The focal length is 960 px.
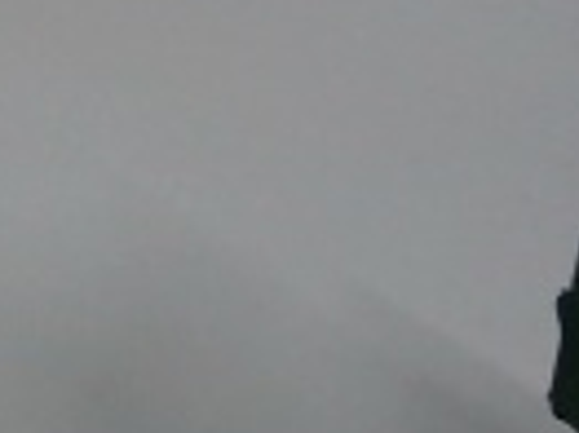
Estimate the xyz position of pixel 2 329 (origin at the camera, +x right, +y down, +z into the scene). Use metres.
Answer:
(-0.046, 0.018, 0.151)

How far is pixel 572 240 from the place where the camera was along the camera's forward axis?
18.2 cm

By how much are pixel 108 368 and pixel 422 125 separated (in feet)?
0.269

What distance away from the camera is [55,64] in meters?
0.195

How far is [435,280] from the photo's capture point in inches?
6.74

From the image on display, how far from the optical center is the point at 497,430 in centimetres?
15.4

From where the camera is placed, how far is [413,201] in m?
0.182

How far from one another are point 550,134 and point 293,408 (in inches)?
3.20

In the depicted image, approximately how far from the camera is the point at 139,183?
17.6cm

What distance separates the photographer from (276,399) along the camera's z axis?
15.1cm

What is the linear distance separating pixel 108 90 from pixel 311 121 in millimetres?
41

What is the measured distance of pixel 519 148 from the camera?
0.641 feet

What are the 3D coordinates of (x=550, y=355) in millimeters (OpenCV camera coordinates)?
(39, 22, 164)

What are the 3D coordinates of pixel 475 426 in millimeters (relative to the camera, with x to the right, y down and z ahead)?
(26, 31, 153)

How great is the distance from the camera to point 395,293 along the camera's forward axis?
0.551 ft
